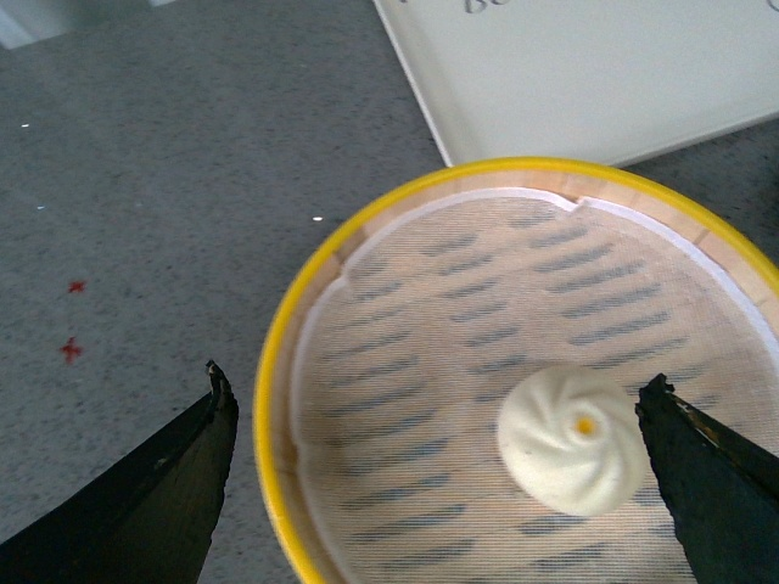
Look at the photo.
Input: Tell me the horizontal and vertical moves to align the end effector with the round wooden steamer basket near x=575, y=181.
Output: The end effector points straight at the round wooden steamer basket near x=575, y=181 after shifting 0.079 m to the right and 0.004 m up.
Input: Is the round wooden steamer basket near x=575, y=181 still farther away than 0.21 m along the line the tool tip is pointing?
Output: Nope.
